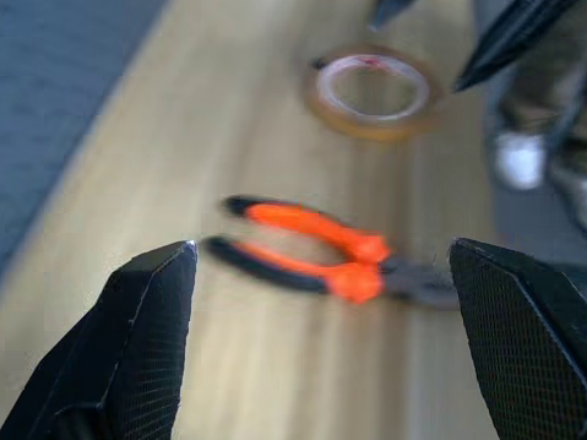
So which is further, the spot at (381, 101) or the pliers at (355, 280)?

spot at (381, 101)

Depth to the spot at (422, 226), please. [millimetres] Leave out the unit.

307

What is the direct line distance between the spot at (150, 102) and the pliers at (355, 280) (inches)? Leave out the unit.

9

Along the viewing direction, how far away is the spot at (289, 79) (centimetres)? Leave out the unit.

40

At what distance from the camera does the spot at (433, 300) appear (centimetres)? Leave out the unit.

27

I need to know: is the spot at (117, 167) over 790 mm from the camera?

no

